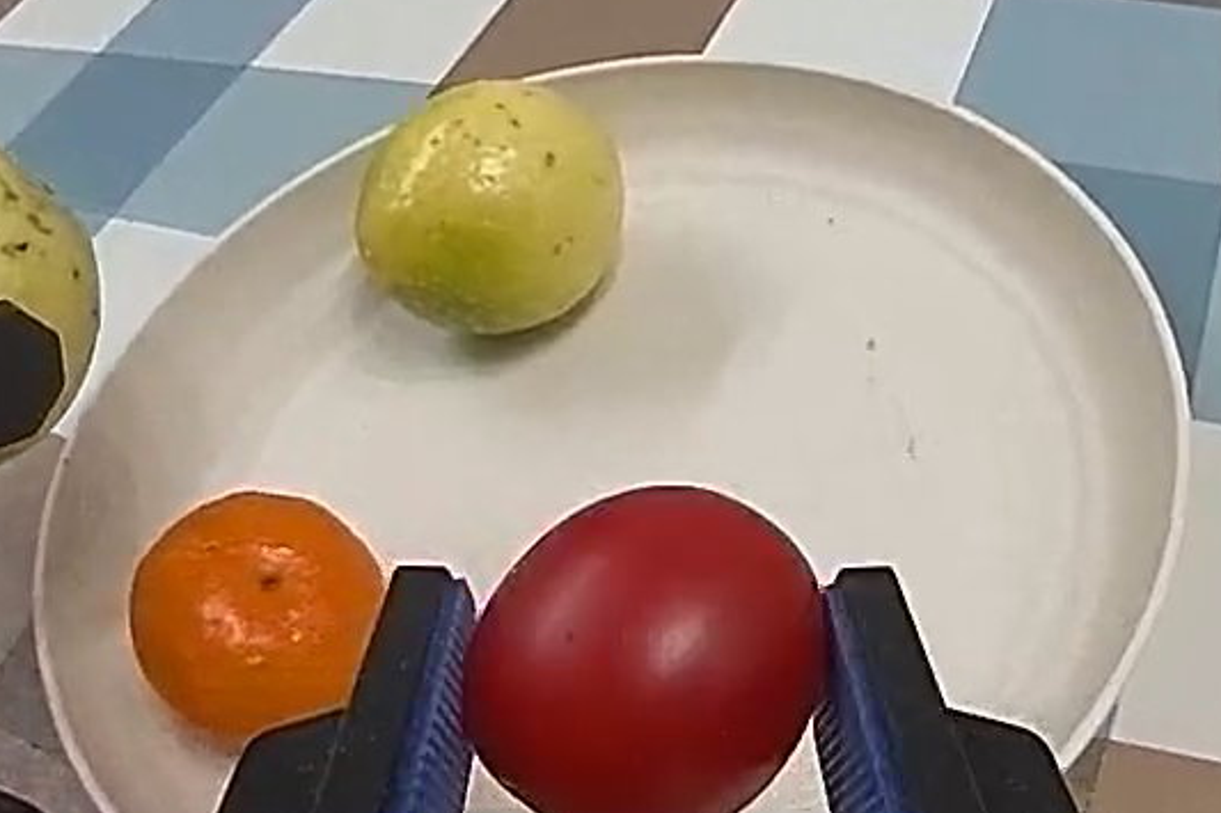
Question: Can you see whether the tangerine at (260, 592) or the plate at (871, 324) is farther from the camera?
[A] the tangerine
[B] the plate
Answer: [B] the plate

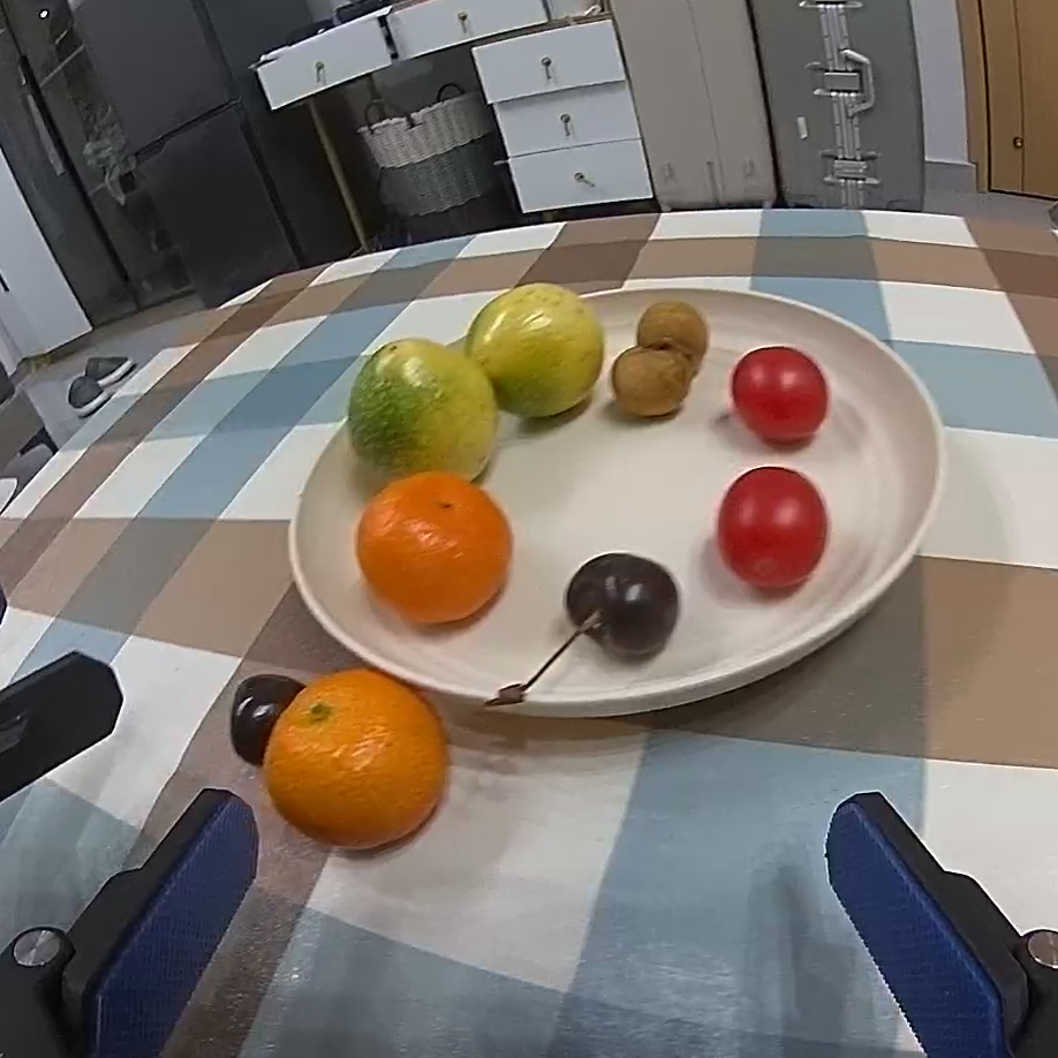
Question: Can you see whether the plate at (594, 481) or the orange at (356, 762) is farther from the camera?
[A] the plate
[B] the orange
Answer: [A] the plate

